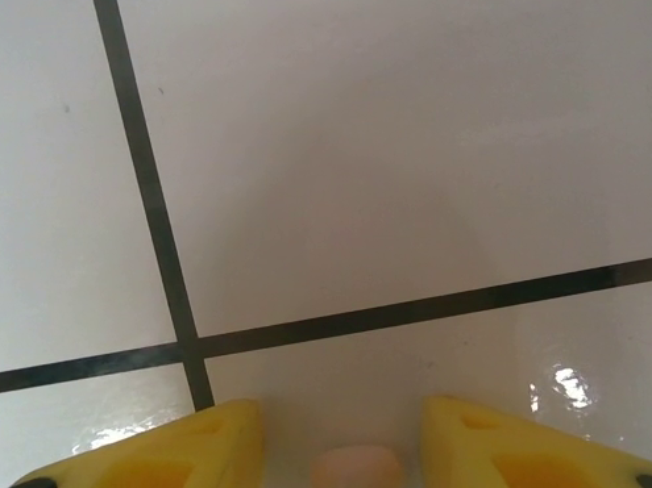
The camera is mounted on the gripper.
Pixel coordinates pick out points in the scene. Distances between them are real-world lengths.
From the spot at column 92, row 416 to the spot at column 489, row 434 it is 0.07 m.
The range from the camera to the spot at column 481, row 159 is 0.08 m.
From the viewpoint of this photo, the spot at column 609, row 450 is 0.07 m away.
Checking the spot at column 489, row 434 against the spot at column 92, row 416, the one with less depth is the spot at column 489, row 434.
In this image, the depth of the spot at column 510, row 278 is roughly 0.09 m.
